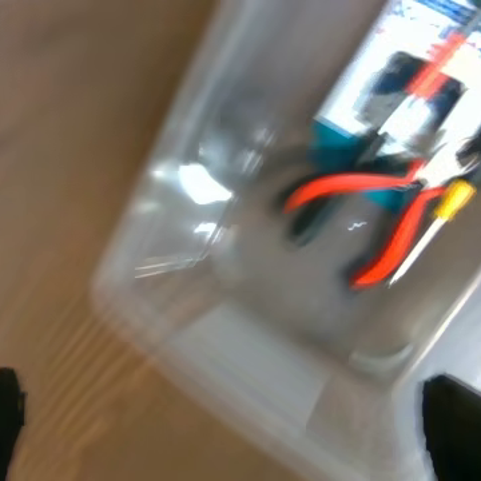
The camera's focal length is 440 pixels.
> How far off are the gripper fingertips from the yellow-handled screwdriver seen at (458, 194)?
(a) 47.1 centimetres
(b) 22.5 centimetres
b
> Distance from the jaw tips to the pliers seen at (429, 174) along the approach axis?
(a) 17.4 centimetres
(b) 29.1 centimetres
a
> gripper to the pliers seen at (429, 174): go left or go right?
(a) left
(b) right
b
